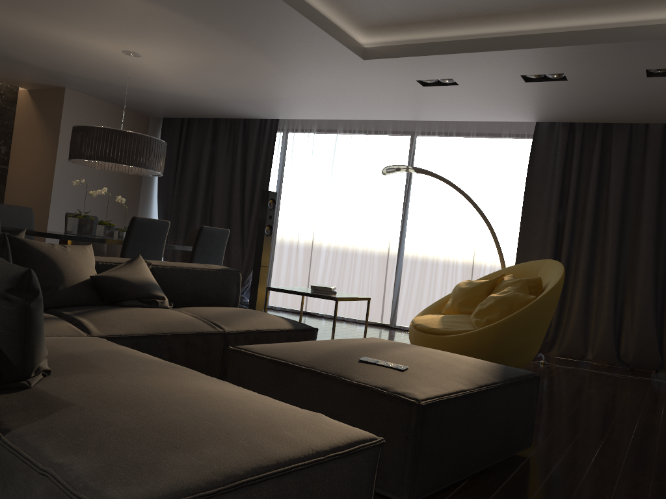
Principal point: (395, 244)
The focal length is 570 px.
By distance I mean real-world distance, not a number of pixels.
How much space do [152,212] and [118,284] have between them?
5.86m

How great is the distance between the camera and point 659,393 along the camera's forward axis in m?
4.73

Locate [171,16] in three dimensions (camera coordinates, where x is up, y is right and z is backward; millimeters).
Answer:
(1728, -1704, -4345)

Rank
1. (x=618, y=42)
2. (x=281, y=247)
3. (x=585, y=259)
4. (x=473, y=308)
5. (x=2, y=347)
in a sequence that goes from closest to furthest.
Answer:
1. (x=2, y=347)
2. (x=618, y=42)
3. (x=473, y=308)
4. (x=585, y=259)
5. (x=281, y=247)

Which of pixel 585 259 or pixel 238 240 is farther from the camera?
pixel 238 240

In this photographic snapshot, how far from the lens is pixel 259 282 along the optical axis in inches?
171

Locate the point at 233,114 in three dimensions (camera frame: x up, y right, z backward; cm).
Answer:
(168, -209, -740)

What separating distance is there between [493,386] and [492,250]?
14.7 feet

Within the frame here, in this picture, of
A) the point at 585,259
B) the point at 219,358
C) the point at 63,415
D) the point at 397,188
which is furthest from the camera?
the point at 397,188

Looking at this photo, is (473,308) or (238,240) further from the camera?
(238,240)

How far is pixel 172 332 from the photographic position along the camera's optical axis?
2730mm

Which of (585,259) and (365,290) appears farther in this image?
(365,290)

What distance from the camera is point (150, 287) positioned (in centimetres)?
313

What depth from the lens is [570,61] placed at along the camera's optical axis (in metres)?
4.34

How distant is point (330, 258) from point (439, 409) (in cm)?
558

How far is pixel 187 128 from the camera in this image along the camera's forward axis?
8.26 meters

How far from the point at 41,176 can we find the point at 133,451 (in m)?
7.16

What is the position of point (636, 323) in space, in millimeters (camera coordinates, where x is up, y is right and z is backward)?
(-811, 2451, -5833)

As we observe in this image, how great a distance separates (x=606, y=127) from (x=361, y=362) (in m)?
4.78

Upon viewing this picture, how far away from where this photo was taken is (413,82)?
5.27 meters

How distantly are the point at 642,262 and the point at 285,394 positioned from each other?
460 centimetres

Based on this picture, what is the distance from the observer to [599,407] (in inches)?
155

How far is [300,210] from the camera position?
25.4 feet
